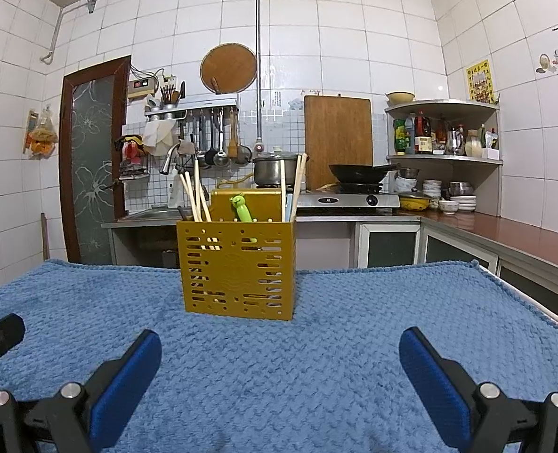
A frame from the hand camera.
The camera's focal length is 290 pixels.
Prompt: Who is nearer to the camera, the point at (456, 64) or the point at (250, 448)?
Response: the point at (250, 448)

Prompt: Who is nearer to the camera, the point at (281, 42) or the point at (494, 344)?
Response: the point at (494, 344)

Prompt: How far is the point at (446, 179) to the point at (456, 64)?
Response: 2.8 feet

